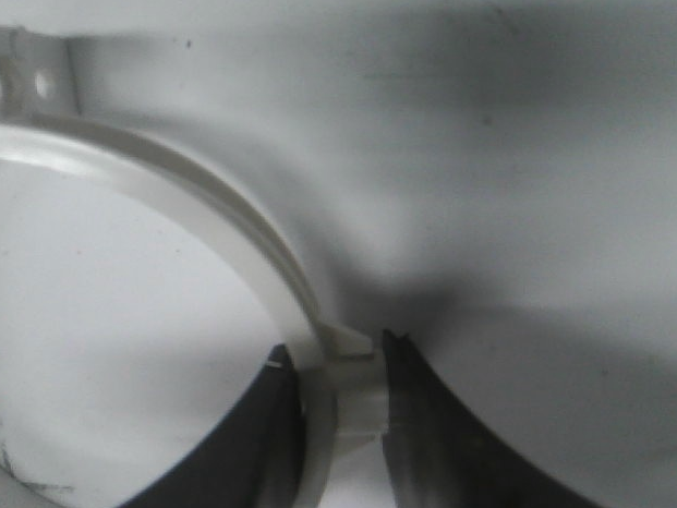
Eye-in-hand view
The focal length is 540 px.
how far between point [409, 133] and point [115, 306]
[inches] A rough figure will do. Format: JSON
Answer:
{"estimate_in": 3}
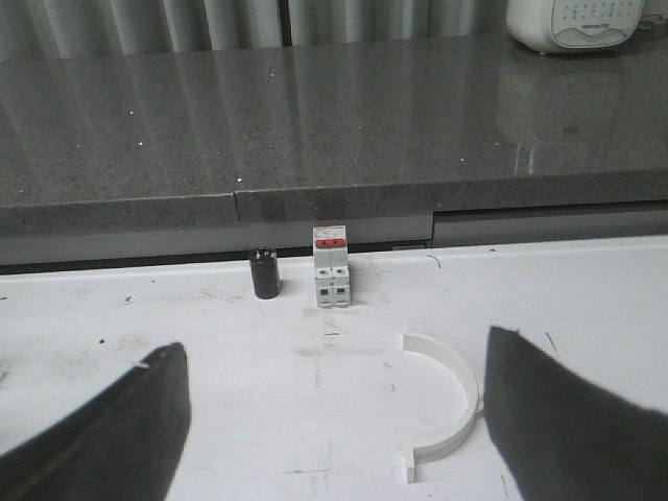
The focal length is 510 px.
how far between point [614, 353] and point [68, 207]
[inches] A rough figure will do. Format: JSON
Answer:
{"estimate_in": 23}
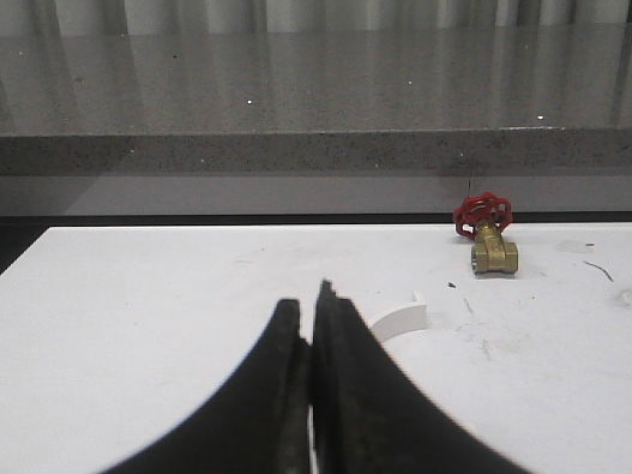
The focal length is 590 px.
how far between point [210, 449] and point [47, 31]
[inches] A rough figure will do. Format: JSON
Answer:
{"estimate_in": 51}
